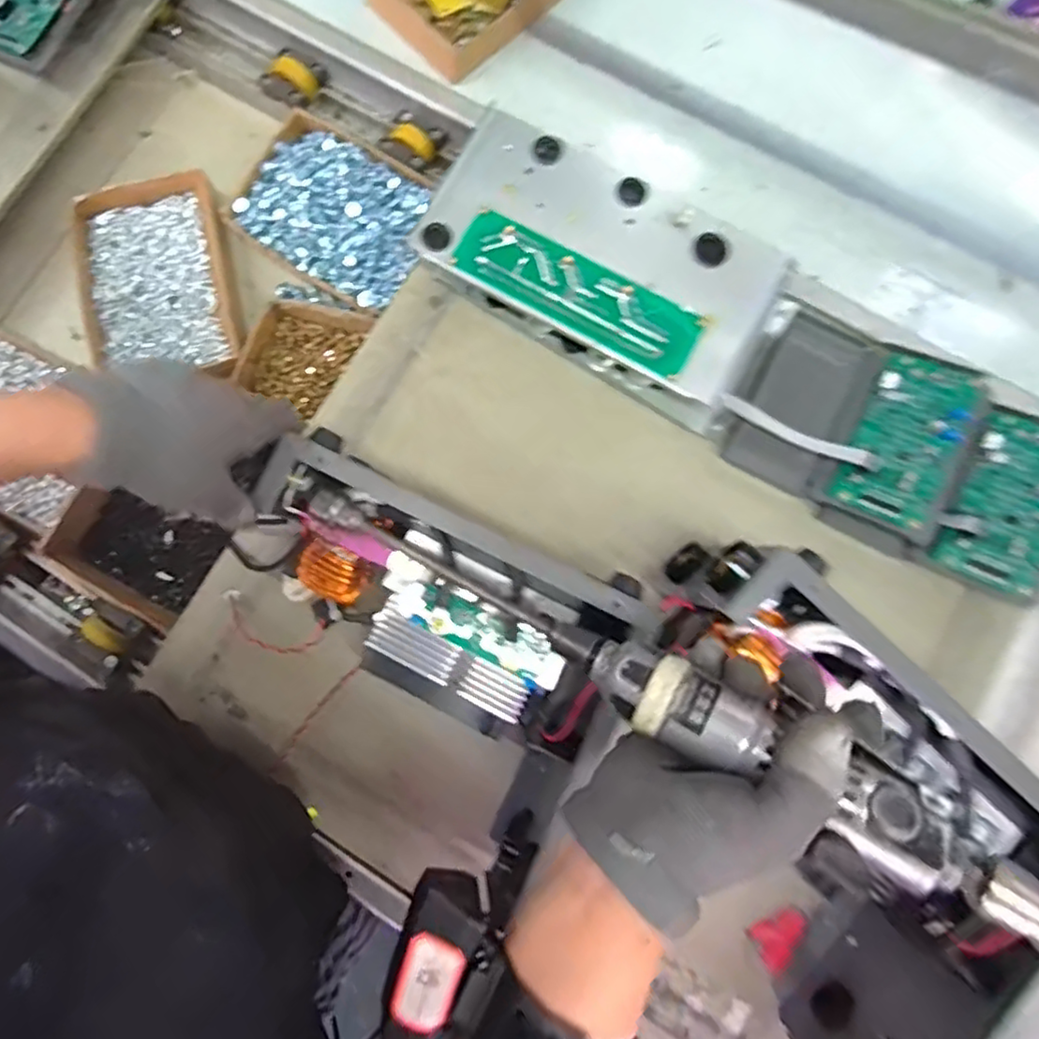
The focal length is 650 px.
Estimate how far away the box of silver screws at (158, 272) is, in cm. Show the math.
Edges: (196, 170), (197, 366)
True size ~ 20.2 cm
Size in the image = sqrt((197 - 196)**2 + (366 - 170)**2) = 196 px
Distance = focal length * true size / size in the image = 650 * 20.2 / 196 = 67.0 cm
